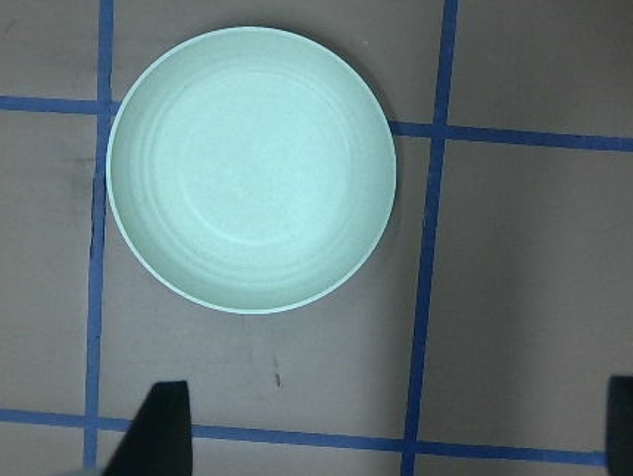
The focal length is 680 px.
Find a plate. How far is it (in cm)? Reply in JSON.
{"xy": [250, 170], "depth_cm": 49.2}
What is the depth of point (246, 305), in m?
0.482
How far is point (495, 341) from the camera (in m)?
0.509
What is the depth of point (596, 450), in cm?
51.8
